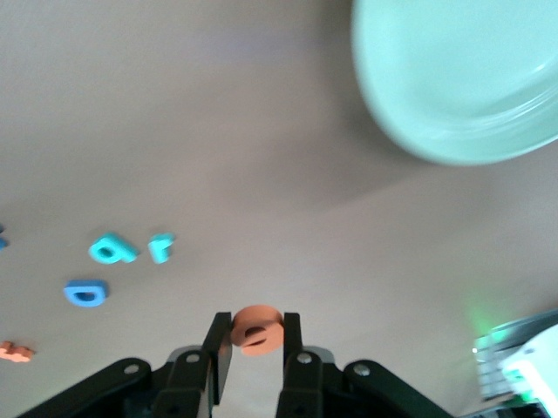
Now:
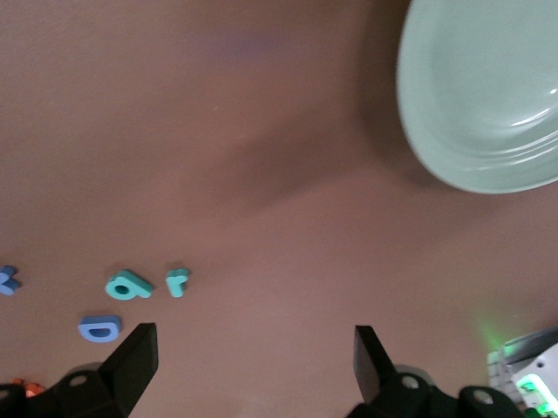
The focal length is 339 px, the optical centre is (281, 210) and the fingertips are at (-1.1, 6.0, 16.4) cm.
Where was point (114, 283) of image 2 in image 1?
[99, 245]
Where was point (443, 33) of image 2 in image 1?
out of view
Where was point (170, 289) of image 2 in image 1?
[155, 254]
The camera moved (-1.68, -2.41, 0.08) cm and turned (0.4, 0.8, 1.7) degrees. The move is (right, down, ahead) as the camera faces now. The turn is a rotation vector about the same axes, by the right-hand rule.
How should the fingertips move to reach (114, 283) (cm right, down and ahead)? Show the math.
Match in image 1: (99, 245)
Lens distortion: small
Corrected for the turn = (99, 245) rotated by (-0.4, -0.8, -1.7) degrees = (94, 253)
Shift in y = 253 - 283 = -30 px
Pixels from centre = 253 - 210 = 43 px
Depth = (focal length · move down - pixels from centre · move ahead) / shift = (339 · (-2.41) - 43 · 0.08) / (-30) = (-816.99 - 3.44) / (-30) = -820.43 / (-30) = 27.3 cm
Right of the camera = (x - centre x) · depth / focal length = (114 - 281) · 27.3 / 339 = -13.4 cm
Down from the camera = (y - centre y) · depth / focal length = (283 - 210) · 27.3 / 339 = 5.9 cm
Offset = (right, down, depth) - fingertips = (-13.4, 5.9, 27.3) - (-1.1, 6.0, 16.4) = (-12.3, -0.1, 10.9) cm
Is that point where the fingertips would close? no
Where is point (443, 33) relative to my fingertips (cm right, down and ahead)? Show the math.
Match in image 1: out of view, so can't triangulate
Estimated depth ≈ 18.9 cm
Right of the camera ≈ 9.2 cm
Down from the camera ≈ -10.0 cm
Offset = (right, down, depth) - fingertips = (9.2, -10.0, 18.9) - (-1.1, 6.0, 16.4) = (10.3, -16.0, 2.5) cm
Is that point where the fingertips would close? no
